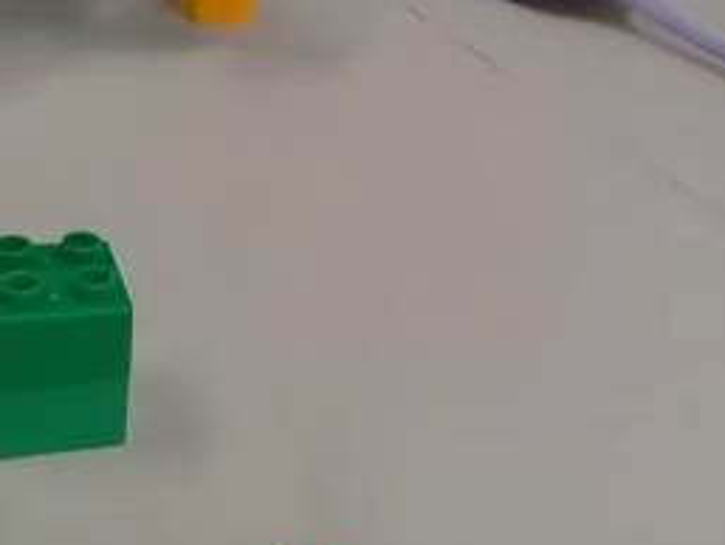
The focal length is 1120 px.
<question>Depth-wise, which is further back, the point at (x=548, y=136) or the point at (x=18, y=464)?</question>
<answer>the point at (x=548, y=136)</answer>
